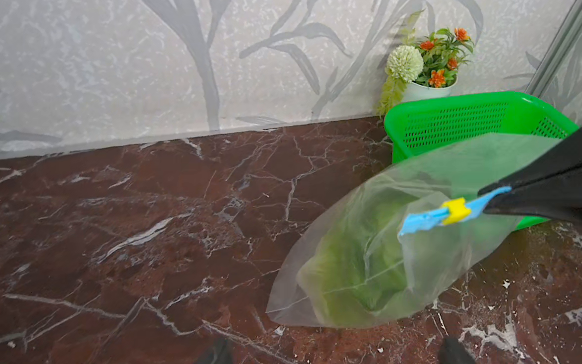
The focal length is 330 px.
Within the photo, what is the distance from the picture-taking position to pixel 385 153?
62.7 cm

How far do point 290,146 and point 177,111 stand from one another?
209 millimetres

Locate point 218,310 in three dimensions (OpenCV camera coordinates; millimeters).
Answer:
(-84, 145, 431)

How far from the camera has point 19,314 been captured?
42.7cm

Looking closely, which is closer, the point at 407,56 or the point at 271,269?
the point at 271,269

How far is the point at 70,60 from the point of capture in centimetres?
53.9

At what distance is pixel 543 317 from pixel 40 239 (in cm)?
68.3

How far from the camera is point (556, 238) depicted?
0.51 metres

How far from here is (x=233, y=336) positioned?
41.1 centimetres

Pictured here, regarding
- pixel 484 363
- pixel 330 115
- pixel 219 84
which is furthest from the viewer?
pixel 330 115

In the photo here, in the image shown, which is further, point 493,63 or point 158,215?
point 493,63

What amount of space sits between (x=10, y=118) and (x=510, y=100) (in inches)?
34.45

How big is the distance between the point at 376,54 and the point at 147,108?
17.24 inches

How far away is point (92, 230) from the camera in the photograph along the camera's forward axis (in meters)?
0.50

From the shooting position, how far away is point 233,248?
48.7 centimetres

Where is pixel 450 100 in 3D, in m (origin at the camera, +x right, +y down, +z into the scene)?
(0.300, -0.143, 0.583)

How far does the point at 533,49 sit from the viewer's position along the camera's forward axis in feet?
2.41
